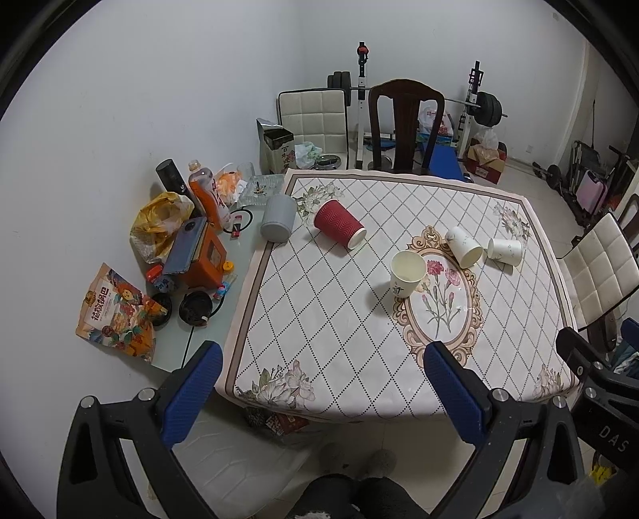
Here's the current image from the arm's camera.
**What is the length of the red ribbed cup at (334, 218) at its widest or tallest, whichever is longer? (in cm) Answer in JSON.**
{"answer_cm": 12.4}

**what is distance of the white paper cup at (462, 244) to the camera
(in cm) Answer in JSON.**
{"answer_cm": 50.4}

